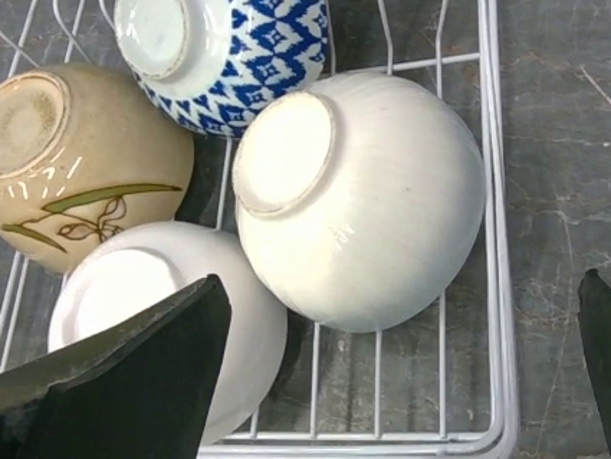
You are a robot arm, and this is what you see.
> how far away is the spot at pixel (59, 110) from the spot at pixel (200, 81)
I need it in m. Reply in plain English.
distance from the spot at pixel (200, 81) to the spot at pixel (59, 110) is roughly 0.072 m
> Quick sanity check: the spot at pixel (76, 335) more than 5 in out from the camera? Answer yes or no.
yes
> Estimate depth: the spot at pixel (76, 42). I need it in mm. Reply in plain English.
The spot at pixel (76, 42) is at a depth of 454 mm.
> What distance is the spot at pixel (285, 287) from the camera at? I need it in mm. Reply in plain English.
The camera is separated from the spot at pixel (285, 287) by 261 mm.
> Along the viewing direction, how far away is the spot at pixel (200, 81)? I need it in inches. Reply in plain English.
The distance between the lens and the spot at pixel (200, 81) is 11.8 in.
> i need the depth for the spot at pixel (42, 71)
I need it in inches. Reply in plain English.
In this image, the depth of the spot at pixel (42, 71) is roughly 13.1 in.
